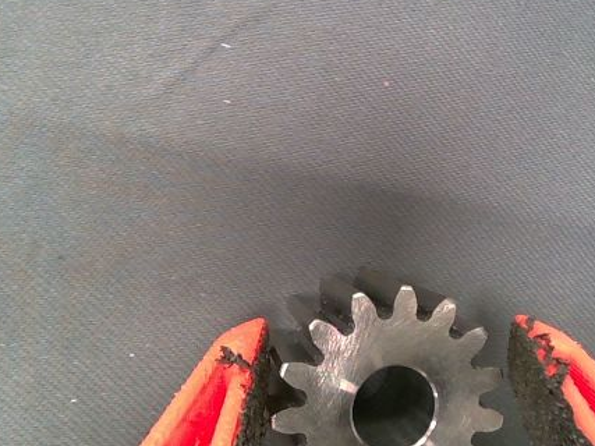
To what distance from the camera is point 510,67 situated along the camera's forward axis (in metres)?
0.126

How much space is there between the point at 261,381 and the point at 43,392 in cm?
5.1

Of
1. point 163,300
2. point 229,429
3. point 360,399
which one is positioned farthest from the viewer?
point 163,300

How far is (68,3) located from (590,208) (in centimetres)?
12.9

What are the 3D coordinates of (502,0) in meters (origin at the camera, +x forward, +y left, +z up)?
(0.123, -0.050, 0.054)

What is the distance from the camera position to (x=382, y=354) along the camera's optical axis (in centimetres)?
8.8

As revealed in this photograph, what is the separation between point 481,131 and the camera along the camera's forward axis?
0.412ft

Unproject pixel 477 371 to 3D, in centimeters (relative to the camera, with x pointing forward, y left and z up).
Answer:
(9.1, -3.1, -2.6)

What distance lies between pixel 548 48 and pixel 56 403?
0.136m

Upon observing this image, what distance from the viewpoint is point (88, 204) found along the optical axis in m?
0.110

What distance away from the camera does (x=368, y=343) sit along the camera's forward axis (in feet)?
0.287

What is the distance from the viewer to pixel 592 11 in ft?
0.413

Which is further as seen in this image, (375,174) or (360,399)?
(375,174)

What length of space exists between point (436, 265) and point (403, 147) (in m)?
0.029

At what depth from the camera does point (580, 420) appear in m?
0.069

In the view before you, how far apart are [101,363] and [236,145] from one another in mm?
52

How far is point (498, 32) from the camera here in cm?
12.4

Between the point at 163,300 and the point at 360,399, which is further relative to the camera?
the point at 163,300

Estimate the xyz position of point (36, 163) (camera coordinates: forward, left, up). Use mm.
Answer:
(107, 50, 12)

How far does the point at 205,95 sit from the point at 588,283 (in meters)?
0.105

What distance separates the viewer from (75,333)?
11.1 centimetres

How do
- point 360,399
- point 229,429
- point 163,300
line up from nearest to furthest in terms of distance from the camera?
1. point 229,429
2. point 360,399
3. point 163,300
